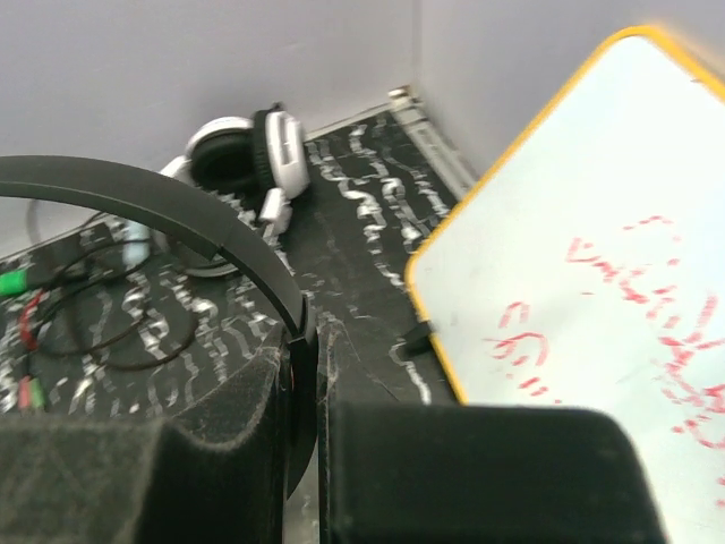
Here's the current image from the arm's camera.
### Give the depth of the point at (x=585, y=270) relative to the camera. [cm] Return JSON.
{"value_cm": 35.3}

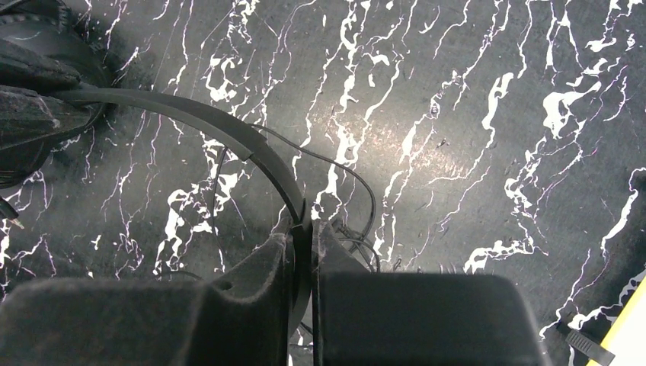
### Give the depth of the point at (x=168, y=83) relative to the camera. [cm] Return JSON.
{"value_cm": 31.4}

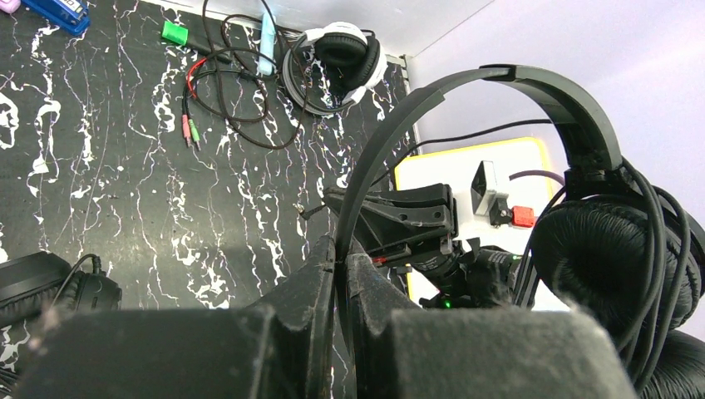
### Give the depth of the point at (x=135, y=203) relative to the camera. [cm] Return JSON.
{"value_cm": 46.5}

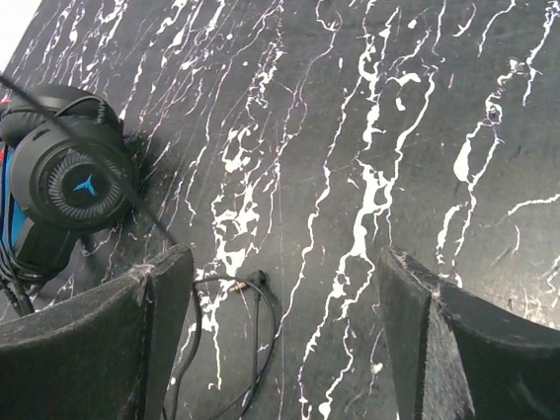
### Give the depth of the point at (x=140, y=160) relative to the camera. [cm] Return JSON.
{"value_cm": 42.9}

